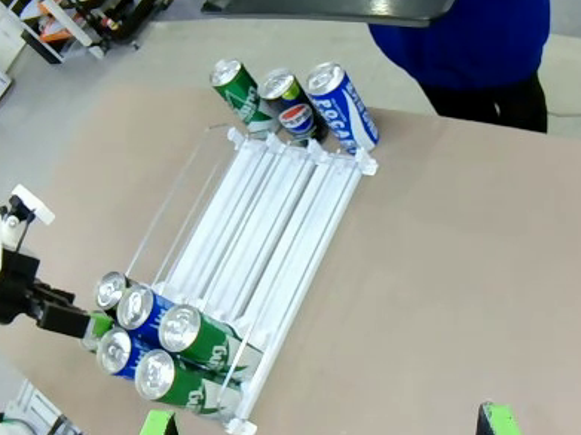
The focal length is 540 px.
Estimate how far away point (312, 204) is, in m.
0.70
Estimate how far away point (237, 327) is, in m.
0.67
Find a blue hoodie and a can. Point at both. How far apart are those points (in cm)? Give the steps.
Blue hoodie: at (486, 43), depth ~ 83.1 cm
Can: at (332, 91), depth ~ 61.4 cm
Difference across the image ~ 29.5 cm
Depth difference = 83.1 - 61.4 = 21.7 cm
Distance = sqrt(difference across the image**2 + depth difference**2) = sqrt(29.5**2 + 21.7**2) = 36.6 cm
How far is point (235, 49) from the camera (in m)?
2.34
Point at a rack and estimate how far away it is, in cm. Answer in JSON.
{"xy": [237, 242], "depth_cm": 72.5}
